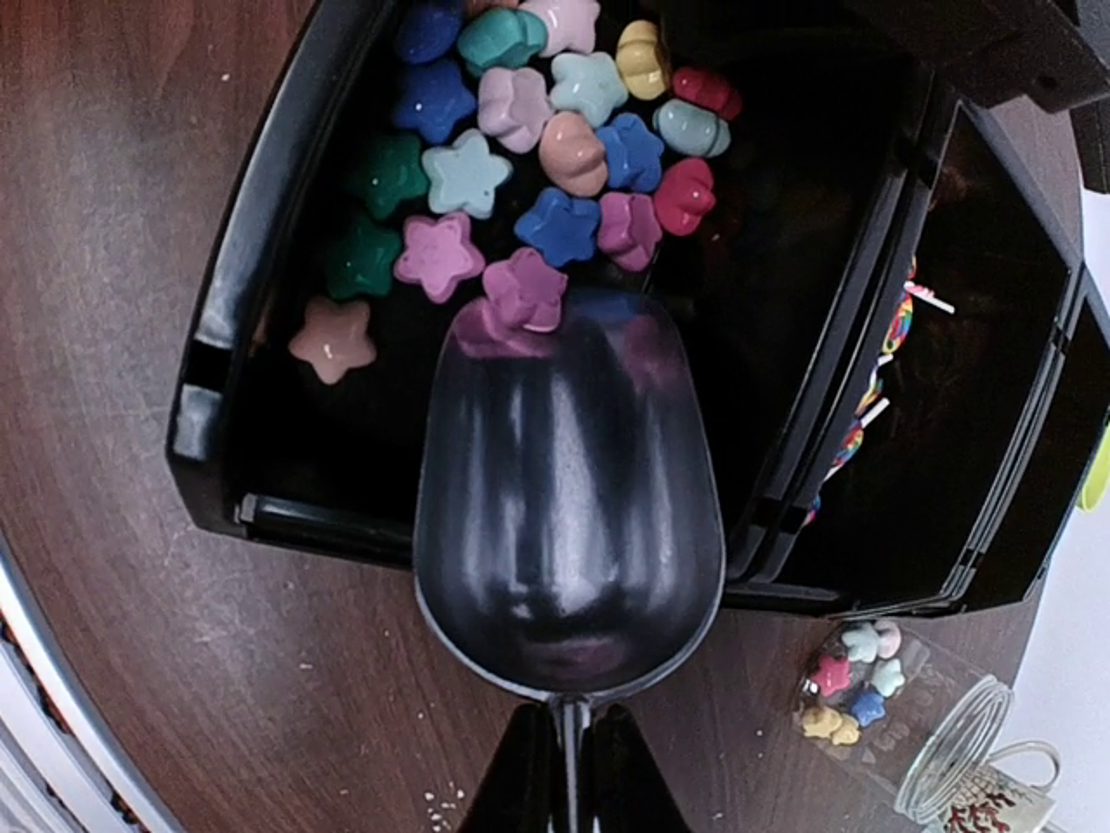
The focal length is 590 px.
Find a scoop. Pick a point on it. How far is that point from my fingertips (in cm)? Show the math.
Where the fingertips would meet: at (573, 727), depth ≈ 9.2 cm
Scoop: at (568, 550), depth ≈ 10.3 cm
Ahead = object depth - fingertip depth = 10.3 - 9.2 = 1.1 cm
Right of the fingertips ≈ -0.1 cm
Down from the fingertips ≈ -3.0 cm
Distance = √(ahead² + right² + down²) = √(1.1² + (-0.1)² + (-3.0)²) = 3.2 cm
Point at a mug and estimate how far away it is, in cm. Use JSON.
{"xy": [992, 802], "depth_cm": 33.1}
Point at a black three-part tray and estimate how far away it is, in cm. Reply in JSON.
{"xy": [861, 169], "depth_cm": 11.2}
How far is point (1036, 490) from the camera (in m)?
0.240
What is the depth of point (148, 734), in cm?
15.0
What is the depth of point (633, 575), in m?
0.103
